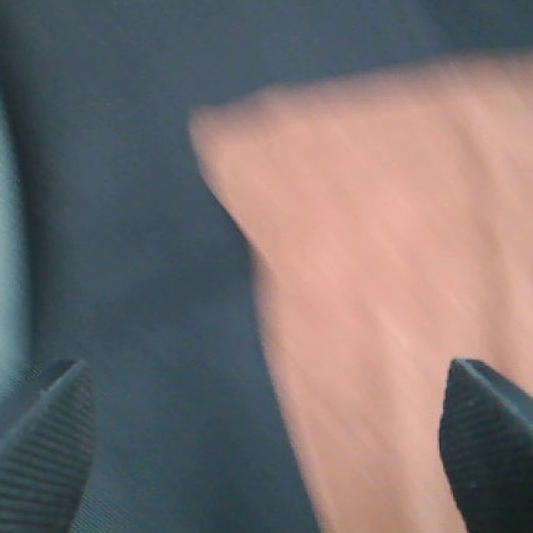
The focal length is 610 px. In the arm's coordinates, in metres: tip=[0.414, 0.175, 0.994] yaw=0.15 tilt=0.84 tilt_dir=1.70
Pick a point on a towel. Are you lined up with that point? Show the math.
Towel: at (458, 257)
Where the gripper would land if it went straight down: (245, 510)
Offset right in the image ≈ 0.157 m
Offset up in the image ≈ 0.177 m
Image right, in the arm's axes = (cos(yaw), sin(yaw)) = (cos(0.15), sin(0.15)) = (0.989, 0.149)
Image up, in the arm's axes = (-sin(yaw), cos(yaw)) = (-0.149, 0.989)
Move = offset right × image right + offset up × image up = 0.157 × (0.989, 0.149) + 0.177 × (-0.149, 0.989) = (0.129, 0.198) m
Goal = tip + move = (0.414, 0.175) + (0.129, 0.198) = (0.543, 0.373) m
Distance to move = √(0.129² + 0.198²) = 0.236 m
Lined up (within 0.02 m)? 0.236 ≥ 0.02, so no
